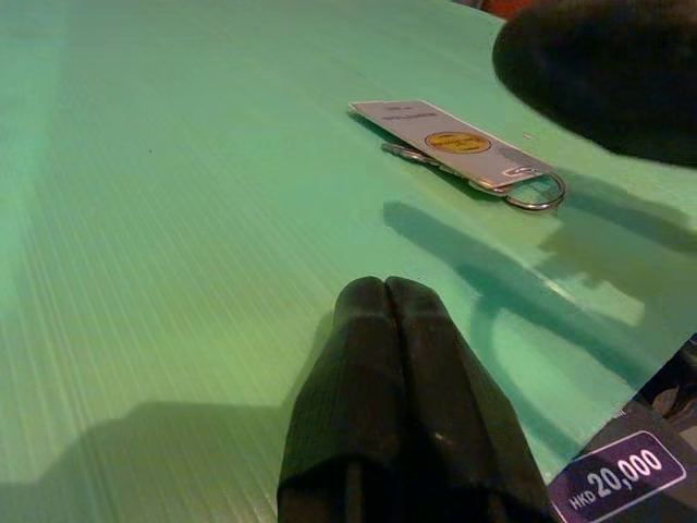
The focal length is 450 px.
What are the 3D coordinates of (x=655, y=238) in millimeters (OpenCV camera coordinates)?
(119, -11, 175)

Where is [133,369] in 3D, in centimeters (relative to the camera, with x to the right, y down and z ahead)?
(-5.0, 2.4, 10.1)

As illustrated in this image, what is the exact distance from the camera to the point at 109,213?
0.464 ft

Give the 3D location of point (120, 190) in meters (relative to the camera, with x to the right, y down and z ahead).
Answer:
(-0.080, -0.026, 0.151)

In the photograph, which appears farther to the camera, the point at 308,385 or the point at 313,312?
the point at 313,312

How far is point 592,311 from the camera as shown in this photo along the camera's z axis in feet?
0.449

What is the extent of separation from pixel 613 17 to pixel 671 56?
1.2 cm

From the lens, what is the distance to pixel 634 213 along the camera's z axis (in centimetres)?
18.7

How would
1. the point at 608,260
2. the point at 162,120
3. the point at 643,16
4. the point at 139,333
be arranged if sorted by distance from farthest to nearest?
the point at 162,120 → the point at 608,260 → the point at 139,333 → the point at 643,16

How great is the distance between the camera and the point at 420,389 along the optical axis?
6.4 centimetres

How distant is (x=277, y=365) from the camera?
106 millimetres

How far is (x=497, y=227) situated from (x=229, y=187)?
99mm

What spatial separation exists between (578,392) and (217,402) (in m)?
0.089

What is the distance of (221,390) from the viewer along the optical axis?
100 millimetres

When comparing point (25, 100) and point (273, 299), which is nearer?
point (273, 299)

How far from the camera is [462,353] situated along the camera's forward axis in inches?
2.84

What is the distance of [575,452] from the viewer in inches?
3.99

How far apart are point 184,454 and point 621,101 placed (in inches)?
4.24

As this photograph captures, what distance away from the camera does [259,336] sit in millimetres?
112

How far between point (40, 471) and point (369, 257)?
9.5 cm

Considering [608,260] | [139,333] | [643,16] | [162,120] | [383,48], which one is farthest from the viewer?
[383,48]

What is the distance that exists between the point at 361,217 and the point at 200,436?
0.090 metres

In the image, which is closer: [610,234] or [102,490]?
[102,490]
